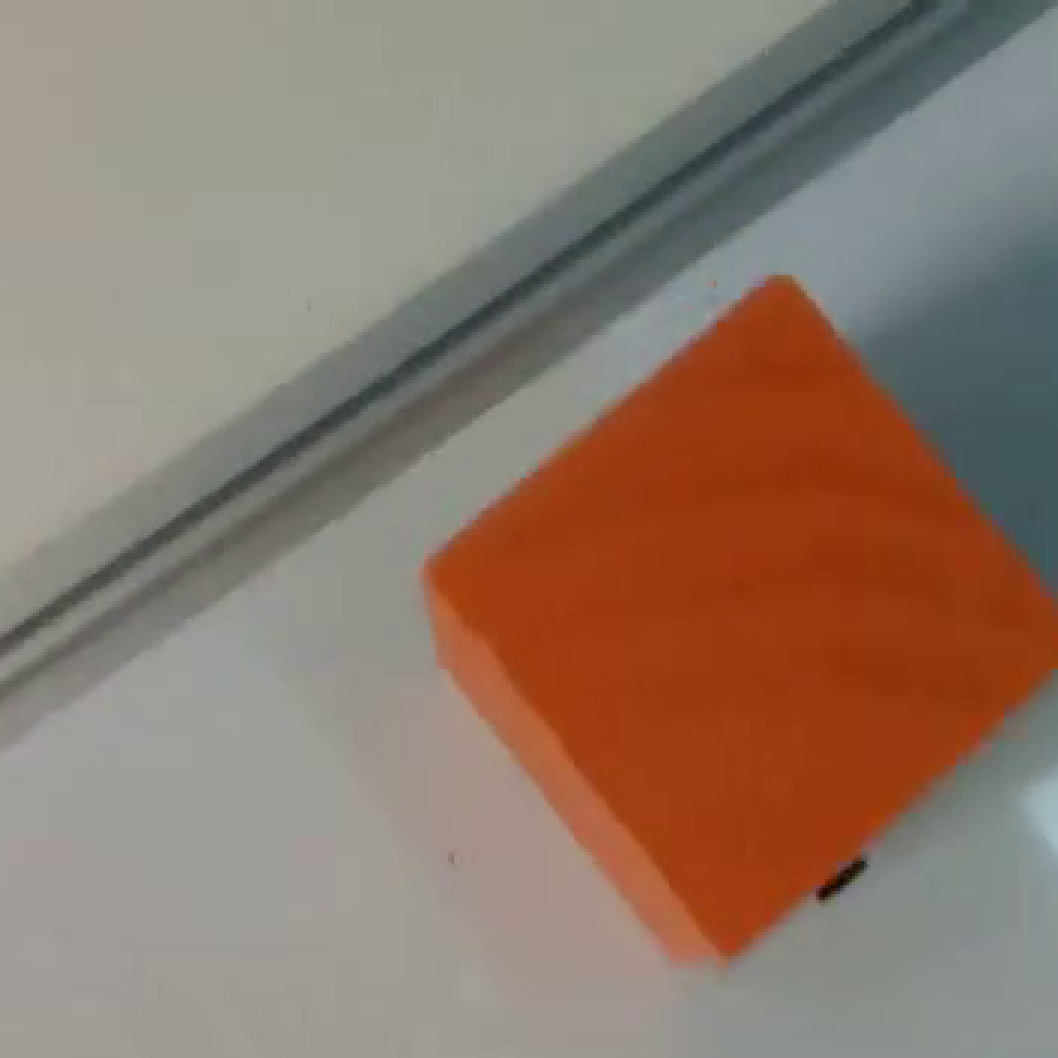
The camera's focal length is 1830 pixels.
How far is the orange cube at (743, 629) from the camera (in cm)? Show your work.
True span: about 5.1 cm
Opposite edges: (584, 434), (894, 814)
Span in the image = sqrt((894 - 584)^2 + (814 - 434)^2) = 490 px
Distance = focal length * true span / span in the image = 1830 * 5.1 / 490 = 19.0 cm
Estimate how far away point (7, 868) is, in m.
0.233
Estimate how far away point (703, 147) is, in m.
0.253
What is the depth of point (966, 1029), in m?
0.241
